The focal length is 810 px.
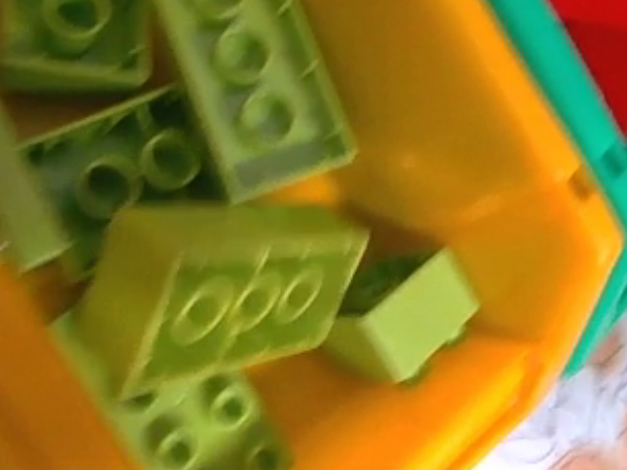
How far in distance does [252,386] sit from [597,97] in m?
0.109

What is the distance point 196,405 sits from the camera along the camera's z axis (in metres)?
0.186

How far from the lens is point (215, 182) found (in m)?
0.184

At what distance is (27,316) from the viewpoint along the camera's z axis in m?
0.117

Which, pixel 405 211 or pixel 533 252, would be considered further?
pixel 405 211

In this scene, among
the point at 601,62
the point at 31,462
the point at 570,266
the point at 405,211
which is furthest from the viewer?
the point at 601,62

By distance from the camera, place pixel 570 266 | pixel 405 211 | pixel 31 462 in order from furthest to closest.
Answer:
pixel 405 211 → pixel 570 266 → pixel 31 462

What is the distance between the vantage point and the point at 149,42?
18.5cm

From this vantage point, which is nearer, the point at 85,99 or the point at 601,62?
the point at 85,99

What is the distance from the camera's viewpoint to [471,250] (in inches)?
7.80

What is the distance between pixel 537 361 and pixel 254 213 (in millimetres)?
82

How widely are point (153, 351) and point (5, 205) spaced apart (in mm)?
40

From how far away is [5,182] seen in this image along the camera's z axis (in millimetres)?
156

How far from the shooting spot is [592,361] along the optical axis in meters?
0.274

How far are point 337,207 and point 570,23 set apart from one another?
0.274 ft

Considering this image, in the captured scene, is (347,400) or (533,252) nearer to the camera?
(533,252)

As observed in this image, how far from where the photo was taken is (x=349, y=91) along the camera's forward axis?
0.191 m

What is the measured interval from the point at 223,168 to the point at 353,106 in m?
0.038

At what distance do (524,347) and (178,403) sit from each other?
0.086 metres

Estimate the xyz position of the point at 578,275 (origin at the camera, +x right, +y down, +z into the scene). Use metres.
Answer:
(0.059, 0.009, 0.177)

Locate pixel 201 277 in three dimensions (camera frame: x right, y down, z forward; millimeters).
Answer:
(-22, 8, 158)

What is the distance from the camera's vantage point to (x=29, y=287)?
171 mm

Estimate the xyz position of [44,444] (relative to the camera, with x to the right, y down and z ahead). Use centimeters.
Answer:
(-3.8, 2.9, 11.5)
